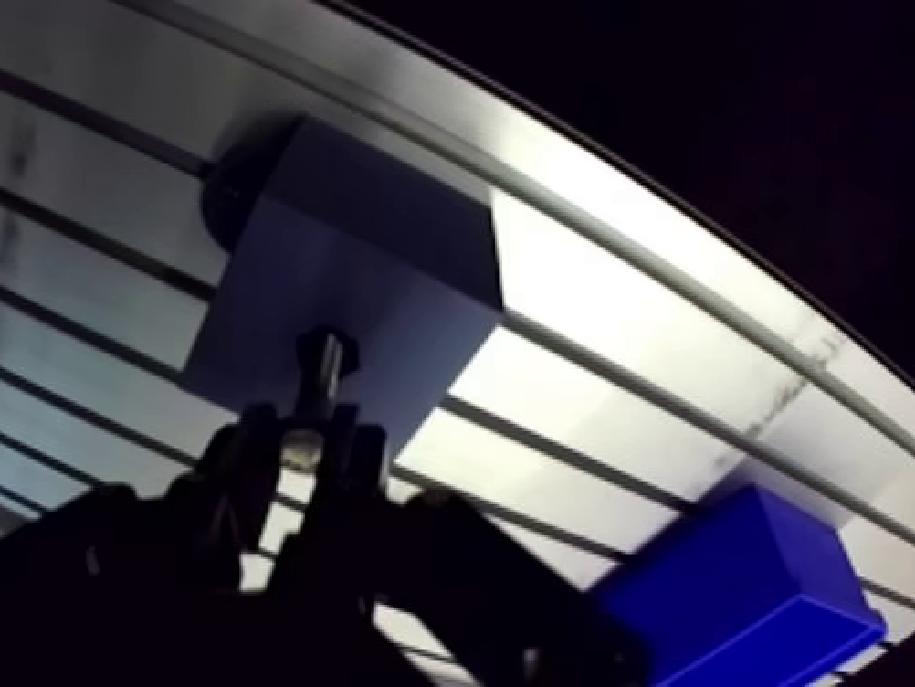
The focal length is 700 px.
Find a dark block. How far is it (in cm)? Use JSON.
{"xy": [357, 242], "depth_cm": 18.2}
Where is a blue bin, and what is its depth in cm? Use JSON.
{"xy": [736, 598], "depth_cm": 30.2}
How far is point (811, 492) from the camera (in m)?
0.34
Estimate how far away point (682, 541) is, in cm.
35.7
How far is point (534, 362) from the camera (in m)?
0.29
